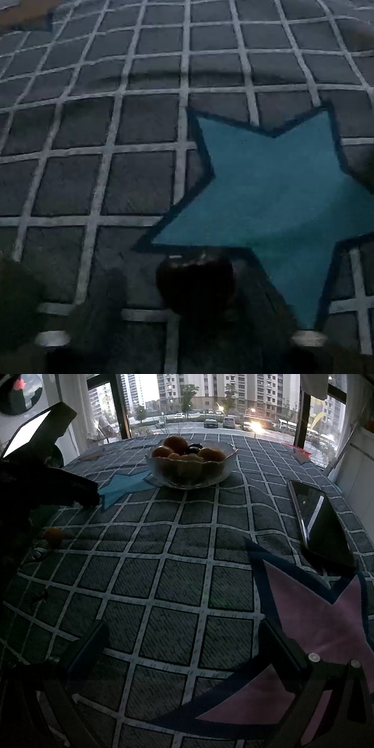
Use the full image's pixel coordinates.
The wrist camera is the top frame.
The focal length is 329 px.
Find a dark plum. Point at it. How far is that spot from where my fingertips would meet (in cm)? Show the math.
Where the fingertips would meet: pixel (180, 277), depth: about 13.1 cm
Dark plum: pixel (197, 286), depth: about 11.0 cm
Forward = object depth - fingertip depth = 11.0 - 13.1 = -2.1 cm
Right of the fingertips: about 0.6 cm
Down from the fingertips: about -0.2 cm
Total distance = sqrt(forward^2 + right^2 + down^2) = sqrt((-2.1)^2 + 0.6^2 + (-0.2)^2) = 2.2 cm
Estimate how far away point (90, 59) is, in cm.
21.9
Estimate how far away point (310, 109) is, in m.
0.171
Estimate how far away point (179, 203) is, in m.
0.148
